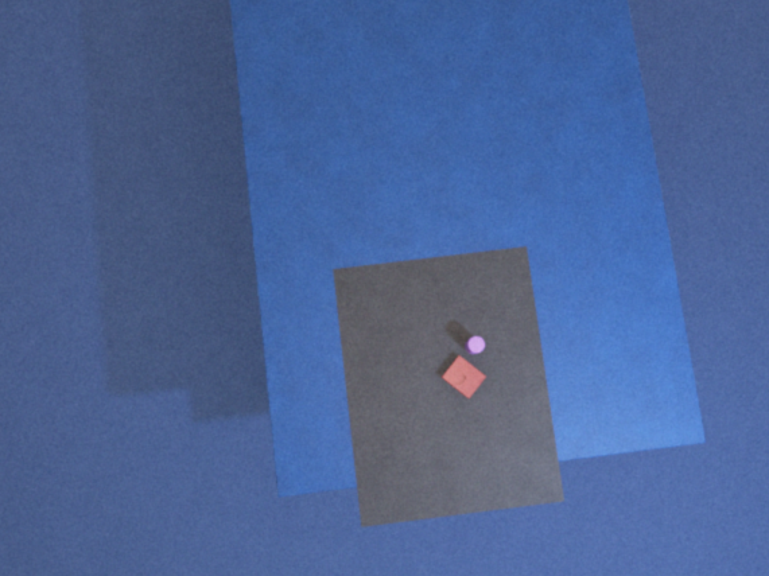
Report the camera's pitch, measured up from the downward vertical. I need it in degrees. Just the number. 10
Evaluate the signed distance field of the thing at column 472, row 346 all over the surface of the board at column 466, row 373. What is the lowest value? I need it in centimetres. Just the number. 1.7
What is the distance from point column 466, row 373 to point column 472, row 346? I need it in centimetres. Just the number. 6.6
